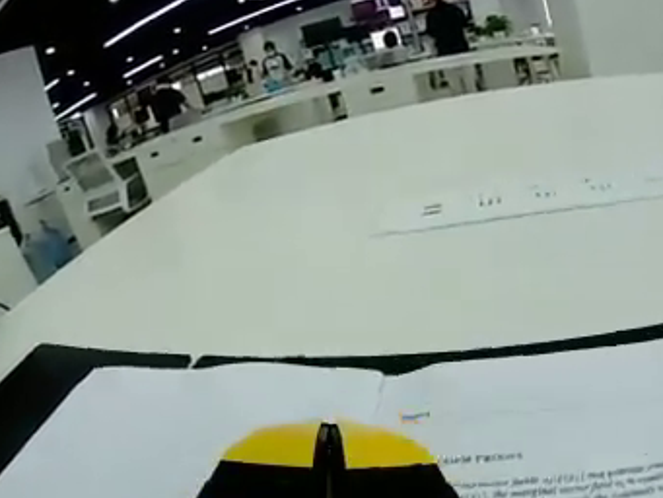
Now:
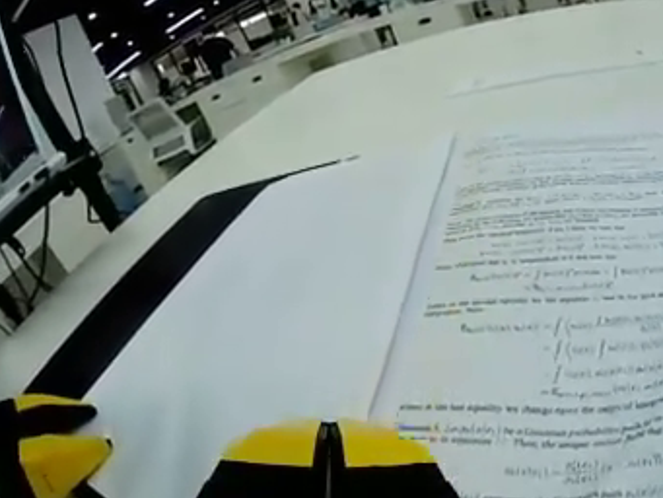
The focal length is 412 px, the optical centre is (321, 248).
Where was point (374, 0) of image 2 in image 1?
[329, 64]
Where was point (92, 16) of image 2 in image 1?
[50, 50]
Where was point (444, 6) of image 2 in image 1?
[399, 75]
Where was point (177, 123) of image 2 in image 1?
[114, 177]
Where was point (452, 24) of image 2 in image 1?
[404, 97]
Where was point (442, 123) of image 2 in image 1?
[362, 303]
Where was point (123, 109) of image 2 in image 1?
[64, 155]
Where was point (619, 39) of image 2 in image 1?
[629, 139]
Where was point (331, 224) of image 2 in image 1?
out of view
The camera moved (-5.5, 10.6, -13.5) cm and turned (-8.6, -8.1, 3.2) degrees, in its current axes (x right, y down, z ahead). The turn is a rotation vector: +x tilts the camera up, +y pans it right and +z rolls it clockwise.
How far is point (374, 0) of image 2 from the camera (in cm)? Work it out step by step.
In image 1: (329, 64)
Lens distortion: too large to triangulate
Depth ≈ 468.4 cm
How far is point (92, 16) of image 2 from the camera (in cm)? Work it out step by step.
In image 1: (50, 50)
Lens distortion: too large to triangulate
Depth ≈ 421.5 cm
